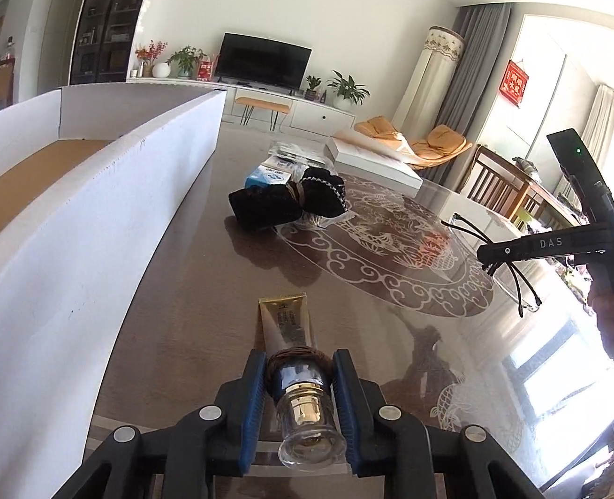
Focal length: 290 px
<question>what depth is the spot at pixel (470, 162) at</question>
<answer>230.5 centimeters</answer>
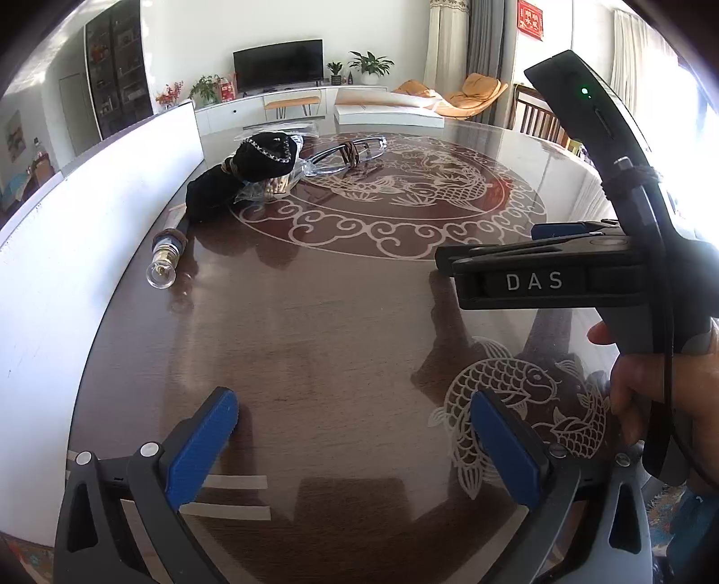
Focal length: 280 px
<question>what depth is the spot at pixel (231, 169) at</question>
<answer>18.7 centimeters</answer>
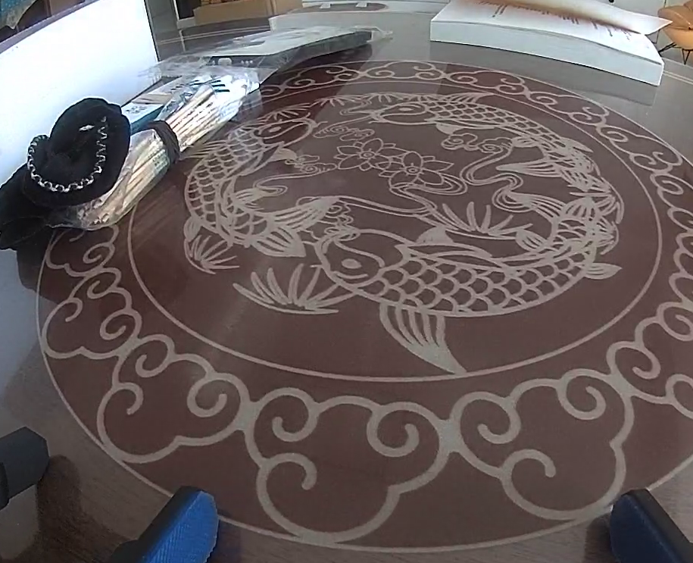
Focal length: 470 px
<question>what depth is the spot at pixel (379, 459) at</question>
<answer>11.9 centimeters</answer>
